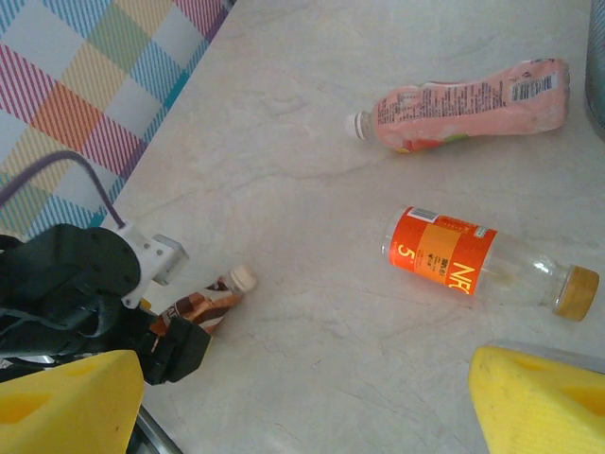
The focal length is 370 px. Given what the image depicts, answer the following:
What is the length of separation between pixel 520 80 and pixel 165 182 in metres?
0.53

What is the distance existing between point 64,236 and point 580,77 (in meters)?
0.47

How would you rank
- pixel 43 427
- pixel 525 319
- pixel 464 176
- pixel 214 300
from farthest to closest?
pixel 214 300 → pixel 464 176 → pixel 525 319 → pixel 43 427

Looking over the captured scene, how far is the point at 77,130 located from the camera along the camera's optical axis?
66.8 cm

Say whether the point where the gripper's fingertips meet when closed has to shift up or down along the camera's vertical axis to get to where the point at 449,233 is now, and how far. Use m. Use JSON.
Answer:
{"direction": "up", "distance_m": 0.031}

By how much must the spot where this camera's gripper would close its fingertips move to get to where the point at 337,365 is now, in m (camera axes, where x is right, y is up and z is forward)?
(0.037, -0.102, 0.276)

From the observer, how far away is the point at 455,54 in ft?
1.45

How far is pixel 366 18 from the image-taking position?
54.5 cm

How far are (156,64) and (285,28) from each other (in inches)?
11.21

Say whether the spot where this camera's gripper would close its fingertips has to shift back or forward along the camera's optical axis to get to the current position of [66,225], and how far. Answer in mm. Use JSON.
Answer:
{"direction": "forward", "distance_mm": 162}

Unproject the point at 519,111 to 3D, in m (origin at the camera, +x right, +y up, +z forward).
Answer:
(0.194, 0.103, 0.322)

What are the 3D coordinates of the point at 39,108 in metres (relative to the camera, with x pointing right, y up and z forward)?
(-0.432, 0.200, 0.614)

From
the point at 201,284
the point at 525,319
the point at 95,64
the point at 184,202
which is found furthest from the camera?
the point at 95,64

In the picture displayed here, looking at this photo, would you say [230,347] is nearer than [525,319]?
No

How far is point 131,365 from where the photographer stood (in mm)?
90

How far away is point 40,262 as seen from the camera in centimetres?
24.0

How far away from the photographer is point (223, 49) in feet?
2.33

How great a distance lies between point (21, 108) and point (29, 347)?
497 mm

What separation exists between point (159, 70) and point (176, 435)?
2.166 ft

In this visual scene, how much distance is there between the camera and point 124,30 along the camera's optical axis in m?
0.68

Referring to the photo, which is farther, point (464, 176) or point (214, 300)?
point (214, 300)

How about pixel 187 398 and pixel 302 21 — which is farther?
pixel 302 21

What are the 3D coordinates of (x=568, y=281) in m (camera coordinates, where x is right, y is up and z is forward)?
(0.197, -0.039, 0.268)

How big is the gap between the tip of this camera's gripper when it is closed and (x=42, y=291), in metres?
0.23

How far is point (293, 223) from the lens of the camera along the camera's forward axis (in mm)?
465

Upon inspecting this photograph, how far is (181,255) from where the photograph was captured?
389mm

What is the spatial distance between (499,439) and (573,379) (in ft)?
0.07
